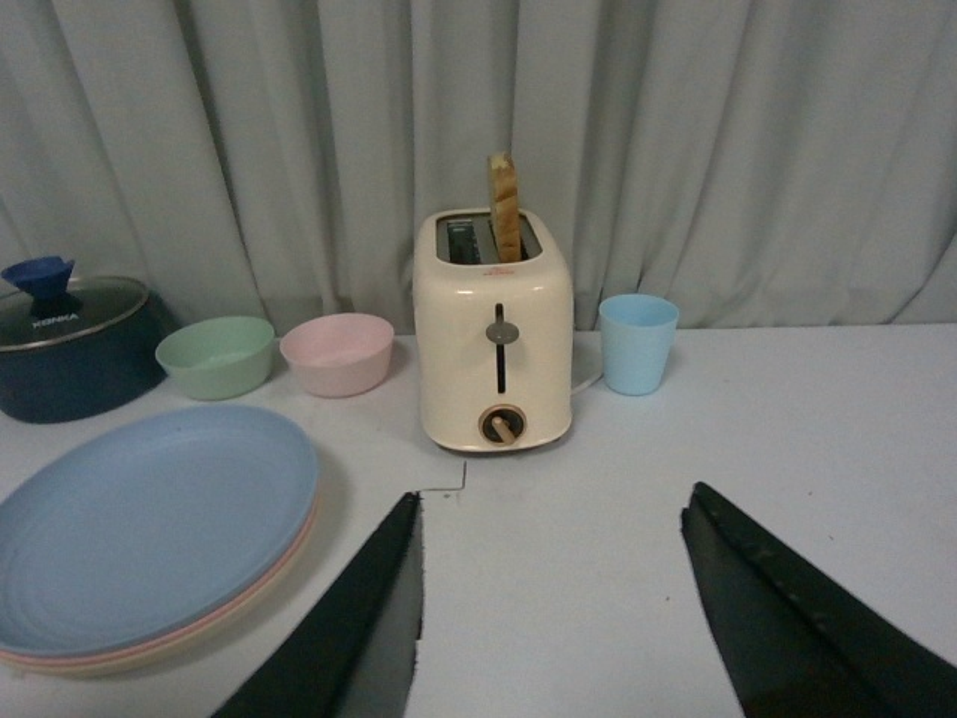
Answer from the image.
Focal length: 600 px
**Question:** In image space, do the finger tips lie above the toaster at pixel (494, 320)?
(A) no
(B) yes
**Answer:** (A) no

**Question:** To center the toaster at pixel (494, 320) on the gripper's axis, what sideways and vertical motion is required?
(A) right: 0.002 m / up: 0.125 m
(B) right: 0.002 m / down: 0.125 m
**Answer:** (B) right: 0.002 m / down: 0.125 m

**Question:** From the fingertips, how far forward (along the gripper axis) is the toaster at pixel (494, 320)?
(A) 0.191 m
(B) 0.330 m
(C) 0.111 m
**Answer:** (B) 0.330 m

